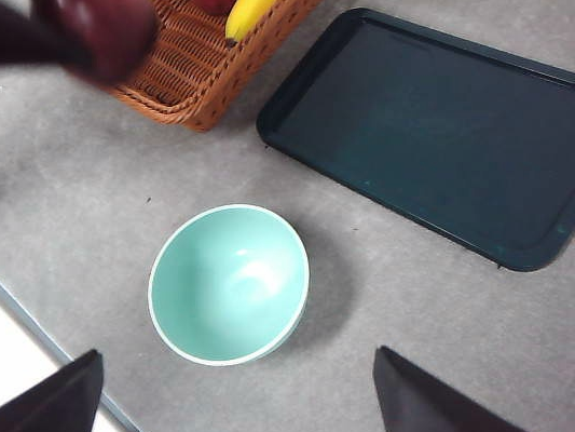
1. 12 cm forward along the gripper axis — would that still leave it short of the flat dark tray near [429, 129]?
Yes.
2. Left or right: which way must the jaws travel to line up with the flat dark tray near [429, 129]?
Right.
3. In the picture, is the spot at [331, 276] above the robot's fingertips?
Yes.
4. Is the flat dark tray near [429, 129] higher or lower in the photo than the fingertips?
Higher.
